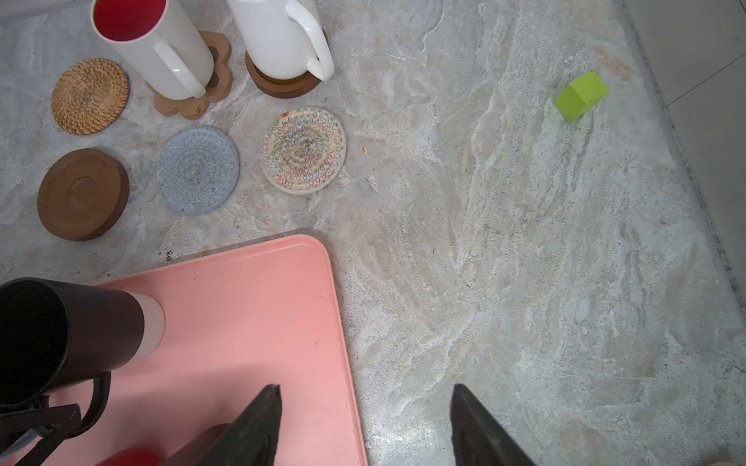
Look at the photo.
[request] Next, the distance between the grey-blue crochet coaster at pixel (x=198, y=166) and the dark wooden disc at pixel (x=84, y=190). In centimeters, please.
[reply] 14.9 cm
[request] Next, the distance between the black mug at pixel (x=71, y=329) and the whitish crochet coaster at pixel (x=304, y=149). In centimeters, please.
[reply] 25.6 cm
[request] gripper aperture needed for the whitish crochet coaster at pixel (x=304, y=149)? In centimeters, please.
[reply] 10.3 cm
